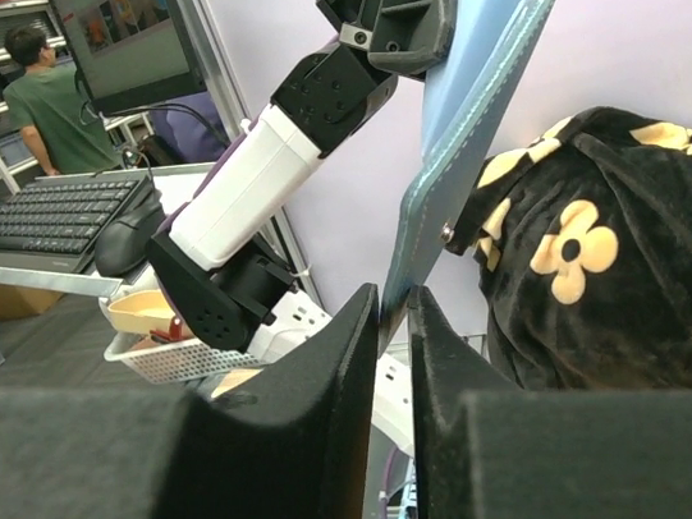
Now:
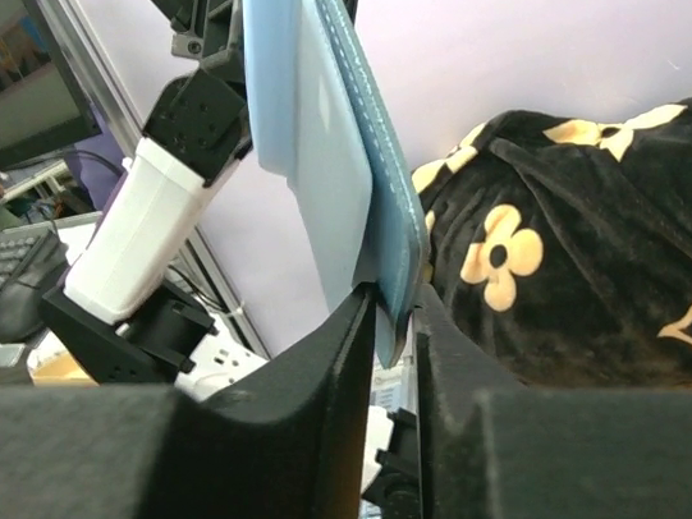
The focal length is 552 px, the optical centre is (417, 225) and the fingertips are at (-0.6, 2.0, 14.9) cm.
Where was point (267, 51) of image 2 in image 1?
[469, 68]
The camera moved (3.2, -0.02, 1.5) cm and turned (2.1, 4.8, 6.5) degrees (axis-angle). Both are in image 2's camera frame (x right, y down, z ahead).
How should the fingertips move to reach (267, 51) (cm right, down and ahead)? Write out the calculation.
Same point in image 1: (469, 68)
Lens distortion: small
Without the rotation = (469, 68) rotated by (-2.1, -4.8, -6.5) degrees = (406, 88)
Disparity in x = 406 - 267 = 139 px
Pixels from centre = 406 - 417 = -11 px
Depth = (focal length · move right - pixels from centre · move ahead) / disparity = (552 · 3.2 - (-11) · 1.5) / 139 = (1766.4 - (-16.5)) / 139 = 1782.9 / 139 = 12.8 cm
Right of the camera = (x - centre x) · depth / focal length = (267 - 417) · 12.8 / 552 = -3.5 cm
Down from the camera = (y - centre y) · depth / focal length = (51 - 225) · 12.8 / 552 = -4.0 cm
Offset = (right, down, depth) - fingertips = (-3.5, -4.0, 12.8) - (-0.6, 2.0, 14.9) = (-2.9, -6.0, -2.1) cm
If I closed now, would that point be between the fingertips? no
